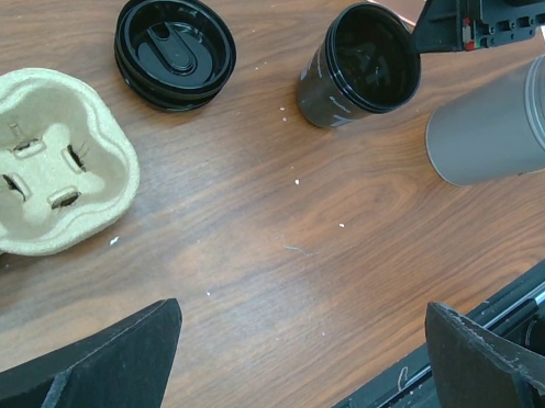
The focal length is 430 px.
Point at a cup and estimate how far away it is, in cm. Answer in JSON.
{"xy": [363, 74], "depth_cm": 39.8}
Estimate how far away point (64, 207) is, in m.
0.29
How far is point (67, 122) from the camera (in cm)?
30.1
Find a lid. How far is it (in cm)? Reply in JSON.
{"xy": [175, 46], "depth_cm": 34.6}
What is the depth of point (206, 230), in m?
0.38
